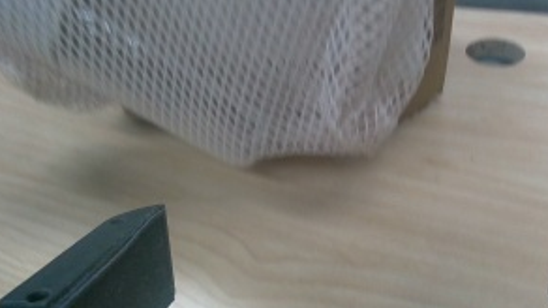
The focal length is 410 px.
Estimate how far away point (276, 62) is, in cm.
20.0
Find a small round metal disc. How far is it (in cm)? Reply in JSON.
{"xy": [494, 51], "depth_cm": 35.8}
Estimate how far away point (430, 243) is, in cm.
22.4
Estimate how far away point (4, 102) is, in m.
0.379
